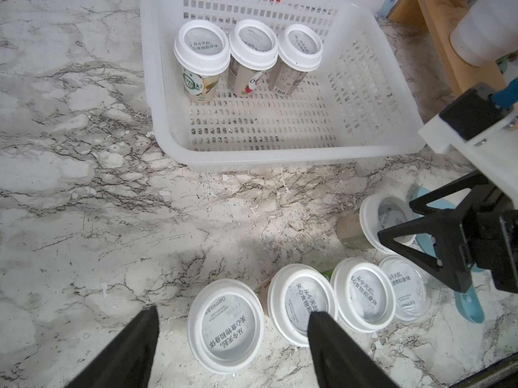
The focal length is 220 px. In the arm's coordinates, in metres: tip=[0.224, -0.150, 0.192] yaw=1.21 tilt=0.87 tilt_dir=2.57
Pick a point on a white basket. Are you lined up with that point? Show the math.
White basket: at (349, 115)
Spot straight below the gripper: (203, 305)
Gap right in the image ≈ 0.231 m
Gap up in the image ≈ 0.261 m
Image right, in the arm's axes = (cos(yaw), sin(yaw)) = (cos(1.21), sin(1.21)) = (0.353, 0.936)
Image up, in the arm's axes = (-sin(yaw), cos(yaw)) = (-0.936, 0.353)
Move = gap right * image right + gap up * image up = 0.231 * (0.353, 0.936) + 0.261 * (-0.936, 0.353) = (-0.163, 0.308) m
Goal = tip + move = (0.224, -0.150) + (-0.163, 0.308) = (0.061, 0.158) m
Length of the move = sqrt((-0.163)^2 + 0.308^2) = 0.348 m
Lined up (within 0.02 m)? 0.348 >= 0.02, so no
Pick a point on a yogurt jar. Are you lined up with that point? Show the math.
Yogurt jar: at (200, 43)
Spot straight below the gripper: (203, 305)
Gap right in the image ≈ -0.019 m
Gap up in the image ≈ 0.285 m
Image right, in the arm's axes = (cos(yaw), sin(yaw)) = (cos(1.21), sin(1.21)) = (0.353, 0.936)
Image up, in the arm's axes = (-sin(yaw), cos(yaw)) = (-0.936, 0.353)
Move = gap right * image right + gap up * image up = -0.019 * (0.353, 0.936) + 0.285 * (-0.936, 0.353) = (-0.273, 0.083) m
Goal = tip + move = (0.224, -0.150) + (-0.273, 0.083) = (-0.049, -0.067) m
Length of the move = sqrt((-0.273)^2 + 0.083^2) = 0.285 m
Lined up (within 0.02 m)? 0.285 >= 0.02, so no
